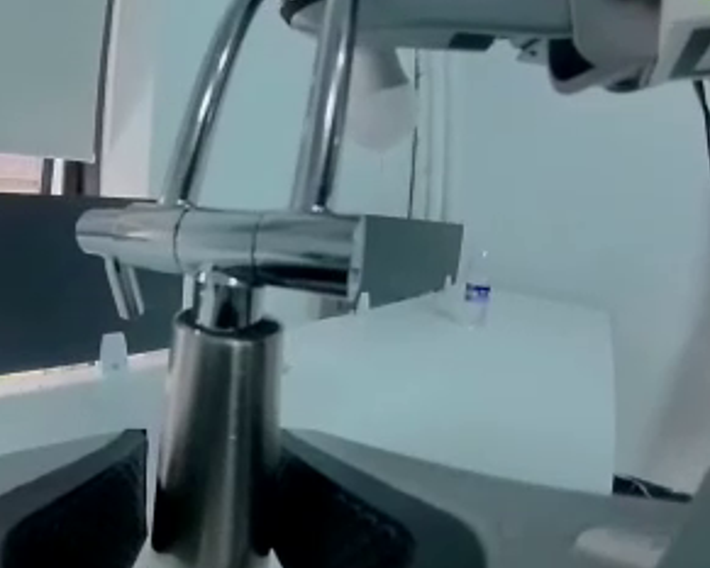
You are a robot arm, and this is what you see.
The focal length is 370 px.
Tell me the distance between the surface at 408,262 and the surface at 193,401. Report lengths in inches. 43.5in
How far is the surface at 472,454 to the surface at 501,18 (inches)? 17.9in
what's the real distance the surface at 467,315 to the surface at 196,535
Report lengths in inches. 39.3in
Which has the larger distance to the camera, the surface at 469,140 or the surface at 196,535? the surface at 469,140
The surface at 467,315 vs the surface at 193,401: is the first one nearer the camera? Yes or no? no
Which object lies further away from the lens, the surface at 408,262 or the surface at 472,454? the surface at 408,262
Camera distance of the surface at 501,18 (inches)? 4.3in
